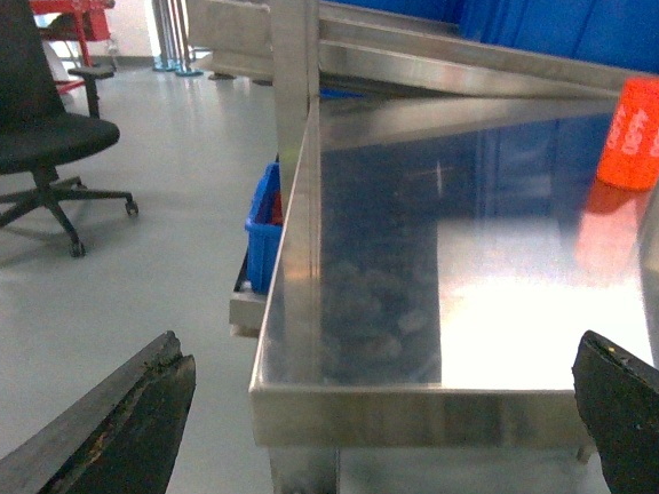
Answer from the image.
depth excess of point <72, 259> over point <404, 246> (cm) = 150.5
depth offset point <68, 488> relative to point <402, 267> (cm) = -22.4
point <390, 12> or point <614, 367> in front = point <614, 367>
